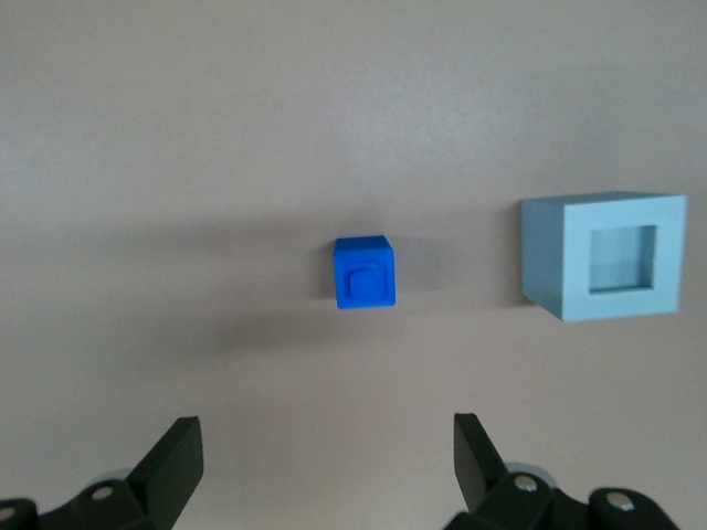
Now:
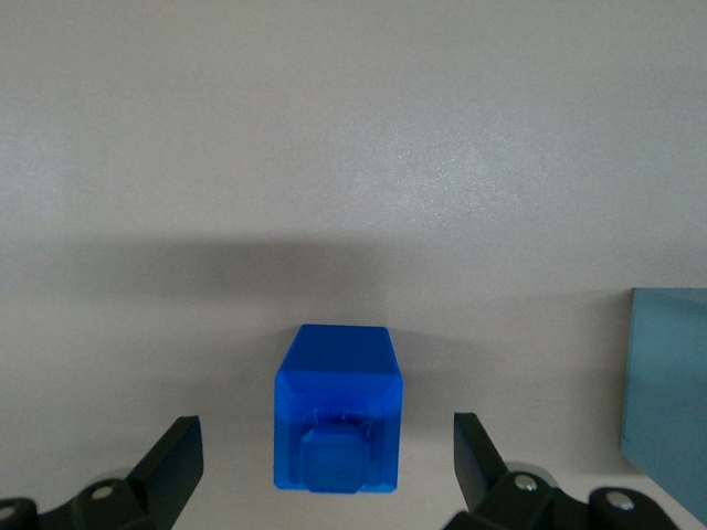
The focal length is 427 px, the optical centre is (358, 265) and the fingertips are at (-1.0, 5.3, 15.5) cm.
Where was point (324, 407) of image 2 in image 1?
[358, 265]
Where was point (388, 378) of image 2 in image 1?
[387, 249]
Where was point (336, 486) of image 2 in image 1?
[366, 302]
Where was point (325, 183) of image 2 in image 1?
[342, 157]
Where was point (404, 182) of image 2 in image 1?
[386, 152]
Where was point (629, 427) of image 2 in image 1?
[525, 279]
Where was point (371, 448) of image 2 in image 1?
[382, 283]
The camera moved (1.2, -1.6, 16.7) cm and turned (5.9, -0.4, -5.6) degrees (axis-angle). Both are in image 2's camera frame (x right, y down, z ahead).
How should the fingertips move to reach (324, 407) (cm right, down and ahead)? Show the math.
Match in image 1: (358, 265)
Lens distortion: small
Corrected for the turn = (358, 265) rotated by (-5.9, 0.4, 5.6) degrees = (359, 309)
Disparity in y = 309 - 407 = -98 px
Pixels from centre = 309 - 265 = 44 px
Depth = (focal length × move down - pixels from centre × move ahead) / disparity = (427 × (-1.6) - 44 × 16.7) / (-98) = (-683.2 - 734.8) / (-98) = -1418 / (-98) = 14.5 cm
Right of the camera = (x - centre x) × depth / focal length = (324 - 358) × 14.5 / 427 = -1.2 cm
Down from the camera = (y - centre y) × depth / focal length = (407 - 265) × 14.5 / 427 = 4.8 cm
Offset = (right, down, depth) - fingertips = (-1.2, 4.8, 14.5) - (-1.0, 5.3, 15.5) = (-0.2, -0.5, -1.0) cm
Between the fingers? yes
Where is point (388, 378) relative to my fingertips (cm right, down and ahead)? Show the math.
Match in image 1: (387, 249)
Lens distortion: small
Corrected for the turn = (387, 249) rotated by (-5.9, 0.4, 5.6) degrees = (389, 296)
Disparity in y = 296 - 378 = -82 px
Pixels from centre = 296 - 265 = 31 px
Depth = (focal length × move down - pixels from centre × move ahead) / disparity = (427 × (-1.6) - 31 × 16.7) / (-82) = (-683.2 - 517.7) / (-82) = -1200.9 / (-82) = 14.6 cm
Right of the camera = (x - centre x) × depth / focal length = (388 - 358) × 14.6 / 427 = 1.0 cm
Down from the camera = (y - centre y) × depth / focal length = (378 - 265) × 14.6 / 427 = 3.9 cm
Offset = (right, down, depth) - fingertips = (1.0, 3.9, 14.6) - (-1.0, 5.3, 15.5) = (2.0, -1.4, -0.9) cm
Between the fingers? maybe
